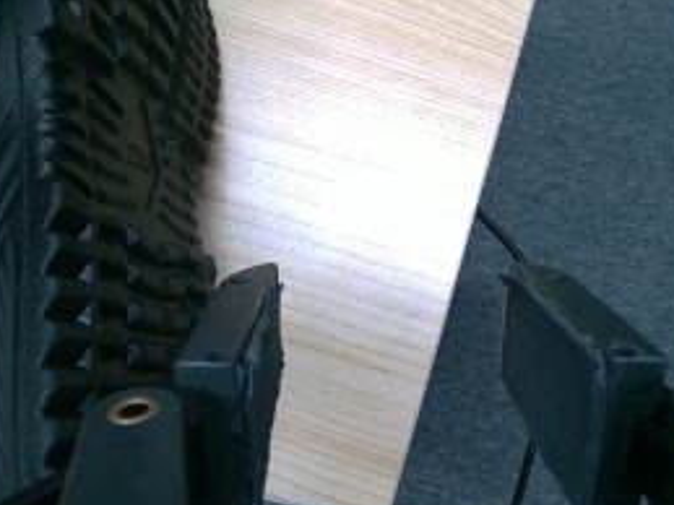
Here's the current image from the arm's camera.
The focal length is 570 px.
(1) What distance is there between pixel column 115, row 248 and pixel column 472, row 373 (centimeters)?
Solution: 78.8
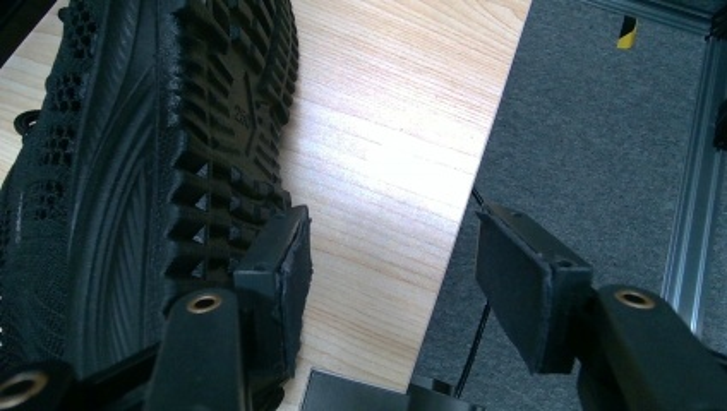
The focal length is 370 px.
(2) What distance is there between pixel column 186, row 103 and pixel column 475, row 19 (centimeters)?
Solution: 18.5
